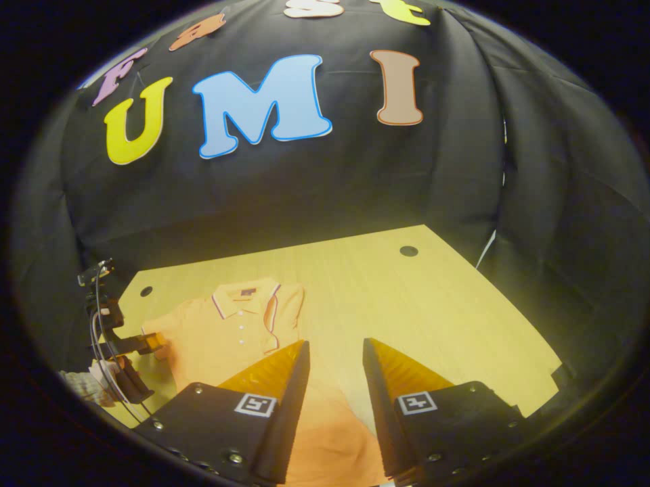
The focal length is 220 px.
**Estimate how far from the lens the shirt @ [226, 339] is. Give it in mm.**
378 mm

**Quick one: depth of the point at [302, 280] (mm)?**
556 mm

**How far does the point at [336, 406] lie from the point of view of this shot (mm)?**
240 mm

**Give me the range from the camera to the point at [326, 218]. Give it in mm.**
671 mm

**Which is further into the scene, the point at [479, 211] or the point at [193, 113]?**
the point at [479, 211]

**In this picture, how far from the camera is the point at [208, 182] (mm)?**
535 mm

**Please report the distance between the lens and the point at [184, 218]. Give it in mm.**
580 mm

